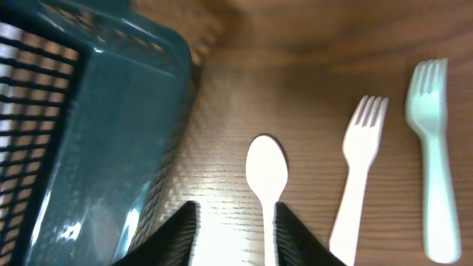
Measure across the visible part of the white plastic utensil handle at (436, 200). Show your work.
Actual size ≈ 2.3 cm
Edge pixels: (423, 202), (453, 198)
Size in pixels = sqrt((453 - 423)^2 + (202 - 198)^2) = 30 px
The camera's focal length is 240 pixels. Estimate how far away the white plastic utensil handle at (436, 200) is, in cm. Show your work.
Distance = focal length * actual size / size in pixels = 240 * 2.3 / 30 = 18.4 cm
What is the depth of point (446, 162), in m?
0.191
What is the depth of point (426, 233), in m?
0.195
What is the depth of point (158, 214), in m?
0.214
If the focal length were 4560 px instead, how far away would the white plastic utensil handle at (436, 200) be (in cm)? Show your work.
Distance = focal length * actual size / size in pixels = 4560 * 2.3 / 30 = 349.6 cm
